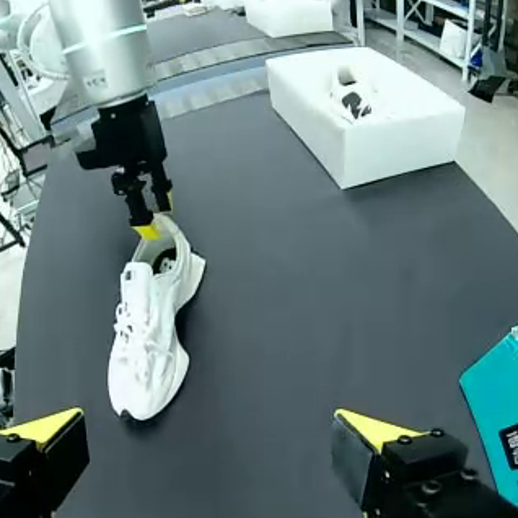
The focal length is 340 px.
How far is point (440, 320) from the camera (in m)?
0.422
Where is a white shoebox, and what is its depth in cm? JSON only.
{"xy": [411, 127], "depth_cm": 48.8}
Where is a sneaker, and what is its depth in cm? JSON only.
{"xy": [162, 277], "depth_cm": 46.8}
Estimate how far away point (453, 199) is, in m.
0.527
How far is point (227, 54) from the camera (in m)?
1.119
